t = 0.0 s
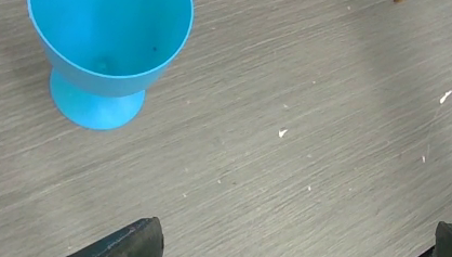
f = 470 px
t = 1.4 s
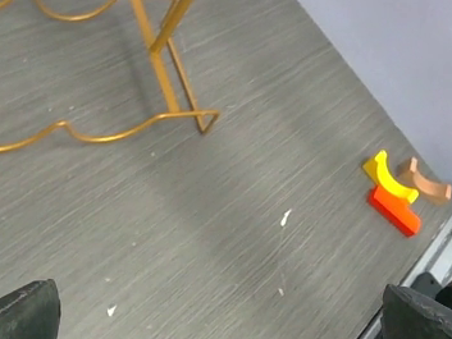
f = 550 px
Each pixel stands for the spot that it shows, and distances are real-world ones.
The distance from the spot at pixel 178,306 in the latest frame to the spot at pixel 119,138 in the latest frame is 17.7 cm.
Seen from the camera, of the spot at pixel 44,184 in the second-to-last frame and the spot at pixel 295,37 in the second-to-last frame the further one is the spot at pixel 295,37 in the second-to-last frame.
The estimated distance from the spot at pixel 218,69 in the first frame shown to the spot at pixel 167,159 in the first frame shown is 10.0 cm.
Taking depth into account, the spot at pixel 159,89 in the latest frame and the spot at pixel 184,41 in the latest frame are 8.8 cm apart.
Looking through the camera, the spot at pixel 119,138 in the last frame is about 55.7 cm away.
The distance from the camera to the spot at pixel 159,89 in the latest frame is 62.2 cm.
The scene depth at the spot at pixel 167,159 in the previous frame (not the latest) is 43.2 cm.
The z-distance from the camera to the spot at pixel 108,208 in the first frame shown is 40.8 cm.
